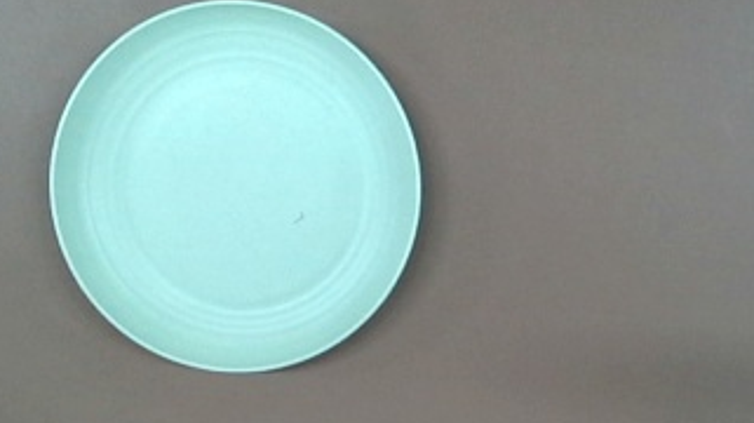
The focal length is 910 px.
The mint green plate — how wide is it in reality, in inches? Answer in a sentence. Edge to edge, the mint green plate spans 9.0 inches.
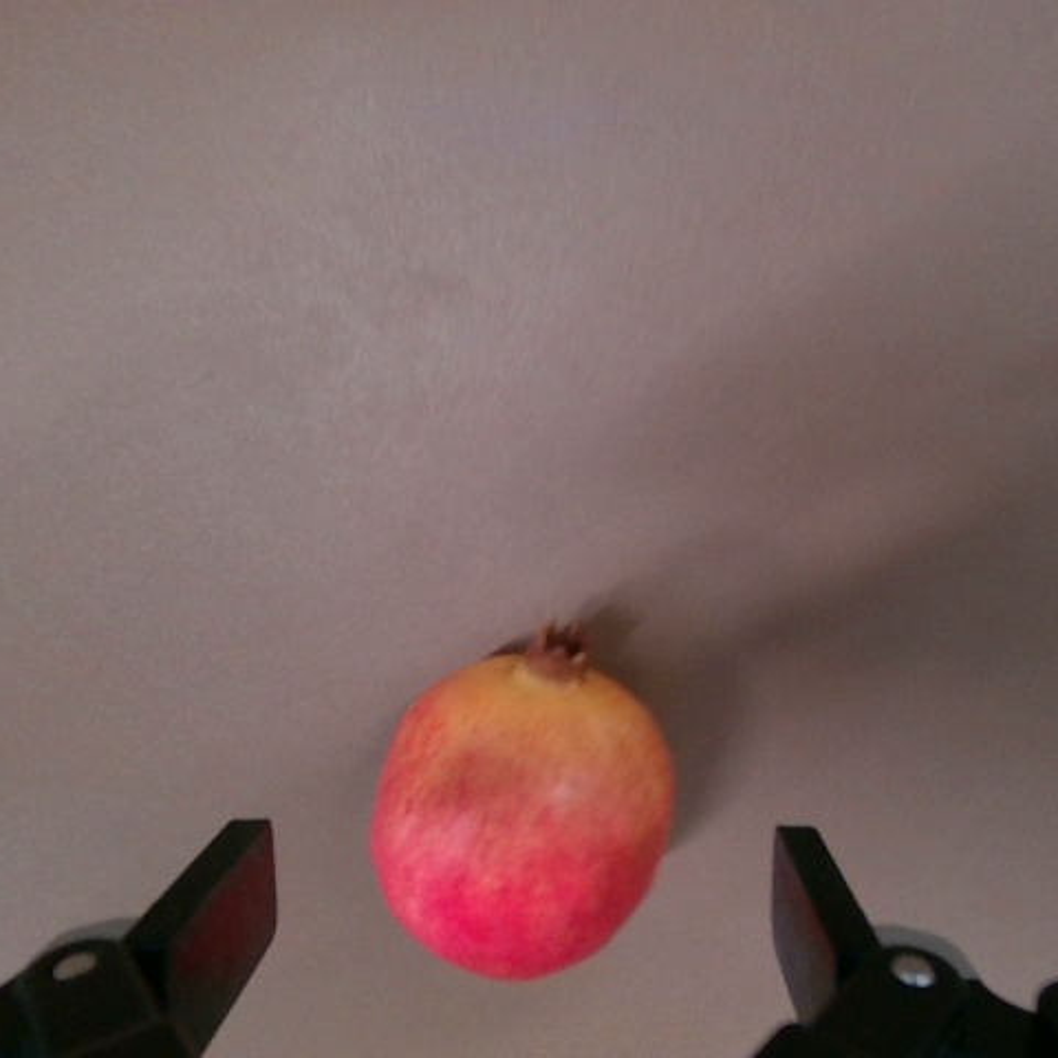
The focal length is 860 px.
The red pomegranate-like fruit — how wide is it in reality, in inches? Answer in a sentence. Edge to edge, the red pomegranate-like fruit spans 3.0 inches.
